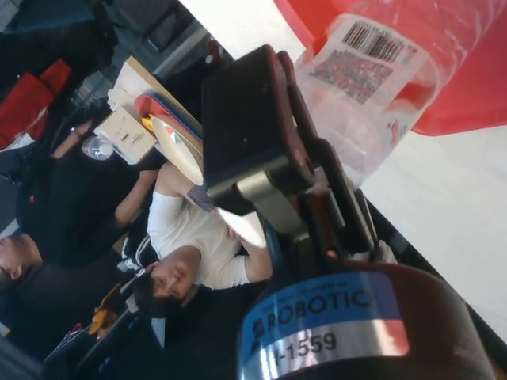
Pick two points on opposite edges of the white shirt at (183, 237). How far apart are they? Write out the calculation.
True size ≈ 43.8 cm
Endpoints: (148, 219), (244, 269)
Size in the image = √((244 − 148)² + (269 − 219)²) = 108 px
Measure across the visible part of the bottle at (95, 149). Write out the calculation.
True size ≈ 6.6 cm
Endpoints: (92, 157), (102, 137)
Size in the image = √((102 − 92)² + (157 − 137)²) = 22 px
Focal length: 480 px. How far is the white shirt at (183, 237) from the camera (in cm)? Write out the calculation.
Depth = focal length × true size ÷ size in the image = 480 × 43.8 ÷ 108 = 194.7 cm
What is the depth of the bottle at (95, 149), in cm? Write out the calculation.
Depth = focal length × true size ÷ size in the image = 480 × 6.6 ÷ 22 = 144.0 cm
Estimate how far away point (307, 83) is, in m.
0.231
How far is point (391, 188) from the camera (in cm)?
62.6
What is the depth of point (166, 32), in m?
1.564
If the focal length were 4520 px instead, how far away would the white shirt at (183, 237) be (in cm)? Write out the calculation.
Depth = focal length × true size ÷ size in the image = 4520 × 43.8 ÷ 108 = 1833.1 cm
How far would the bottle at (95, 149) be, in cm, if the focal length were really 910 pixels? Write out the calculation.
Depth = focal length × true size ÷ size in the image = 910 × 6.6 ÷ 22 = 273.0 cm
